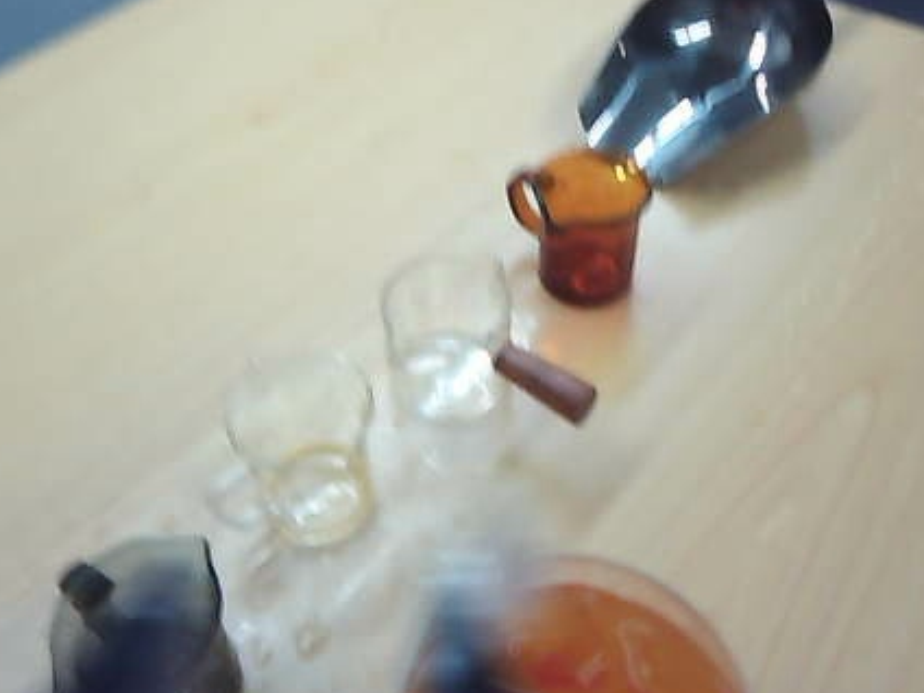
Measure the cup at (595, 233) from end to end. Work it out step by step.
Real size: about 7.8 cm
Endpoints: (562, 153), (620, 294)
Apparent size = sqrt((620 - 562)^2 + (294 - 153)^2) = 152 px
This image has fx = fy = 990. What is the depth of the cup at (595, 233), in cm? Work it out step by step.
Depth = focal length * real size / apparent size = 990 * 7.8 / 152 = 50.8 cm
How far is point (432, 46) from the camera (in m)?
0.707
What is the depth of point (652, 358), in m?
0.485
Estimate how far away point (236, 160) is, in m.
0.624
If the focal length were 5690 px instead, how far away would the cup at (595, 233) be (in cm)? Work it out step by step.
Depth = focal length * real size / apparent size = 5690 * 7.8 / 152 = 292.0 cm
